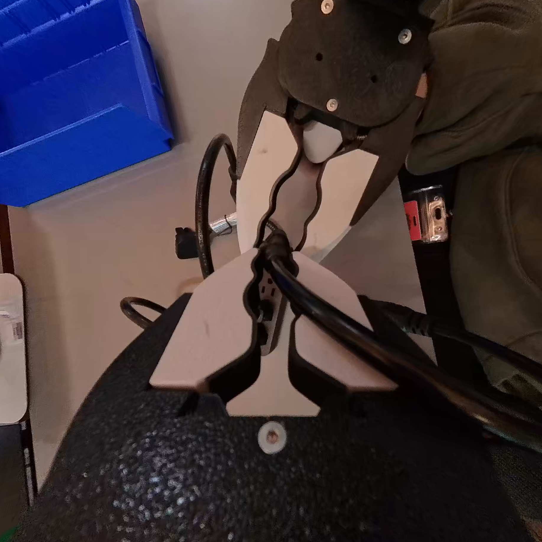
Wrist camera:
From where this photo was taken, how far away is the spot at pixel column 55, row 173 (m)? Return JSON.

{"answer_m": 0.323}

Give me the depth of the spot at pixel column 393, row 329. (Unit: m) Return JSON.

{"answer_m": 0.078}

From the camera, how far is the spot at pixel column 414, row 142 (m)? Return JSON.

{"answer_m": 0.210}

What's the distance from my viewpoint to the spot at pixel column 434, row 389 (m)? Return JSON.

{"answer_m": 0.060}

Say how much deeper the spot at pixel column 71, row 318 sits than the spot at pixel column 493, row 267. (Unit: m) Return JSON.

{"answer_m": 0.106}

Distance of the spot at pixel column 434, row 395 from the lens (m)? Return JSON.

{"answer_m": 0.059}

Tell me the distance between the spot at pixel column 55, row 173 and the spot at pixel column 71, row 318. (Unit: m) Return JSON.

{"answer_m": 0.204}

